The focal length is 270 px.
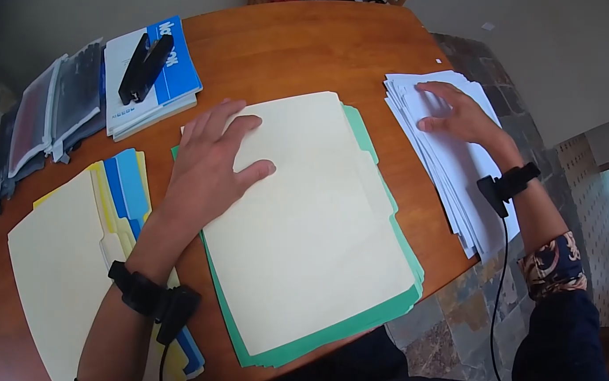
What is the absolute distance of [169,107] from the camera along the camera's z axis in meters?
0.330

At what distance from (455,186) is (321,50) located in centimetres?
32.2

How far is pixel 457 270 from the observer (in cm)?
35.2

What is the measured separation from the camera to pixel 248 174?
0.306 m

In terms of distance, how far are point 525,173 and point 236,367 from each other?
1.493ft

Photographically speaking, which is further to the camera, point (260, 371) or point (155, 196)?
point (155, 196)

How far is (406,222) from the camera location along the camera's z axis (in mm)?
356

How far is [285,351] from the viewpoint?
27.1 centimetres

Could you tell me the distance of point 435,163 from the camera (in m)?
0.393

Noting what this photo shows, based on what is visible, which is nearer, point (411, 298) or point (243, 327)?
point (243, 327)

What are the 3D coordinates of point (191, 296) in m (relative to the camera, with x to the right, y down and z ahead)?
(-0.128, 0.111, 0.264)

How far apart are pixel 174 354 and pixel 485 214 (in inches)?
19.86

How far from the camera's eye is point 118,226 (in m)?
0.280

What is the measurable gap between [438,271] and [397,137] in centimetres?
21.3

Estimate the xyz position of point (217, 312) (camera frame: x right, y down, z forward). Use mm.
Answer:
(-104, 134, 276)

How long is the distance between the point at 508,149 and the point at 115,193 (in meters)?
0.537

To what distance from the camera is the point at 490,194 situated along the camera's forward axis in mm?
341

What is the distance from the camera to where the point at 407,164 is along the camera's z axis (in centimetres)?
38.8

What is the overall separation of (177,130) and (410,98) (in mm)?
370

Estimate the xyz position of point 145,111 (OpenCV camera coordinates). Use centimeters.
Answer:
(-22.3, -11.4, 31.8)

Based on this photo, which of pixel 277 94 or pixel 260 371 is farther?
pixel 277 94
